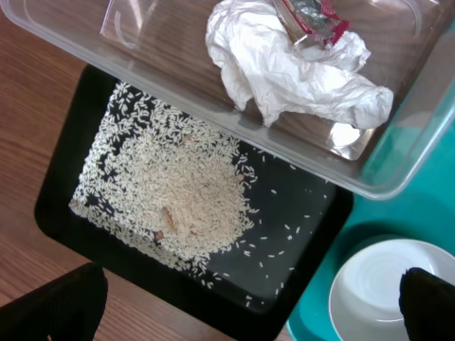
Sideways move to line up with the white bowl at column 366, row 317, please. I need it in cm. Just the number. Positive means right. -> 11.3
Is my end effector aligned on the white tissue at column 305, row 80 inside 2 cm? Yes or no? -> No
From the end effector's own viewpoint, up or down to point at the white bowl at column 366, row 317? -> down
distance gripper fingertips→the black tray at column 255, row 322 (cm)? Just the number. -> 26.1
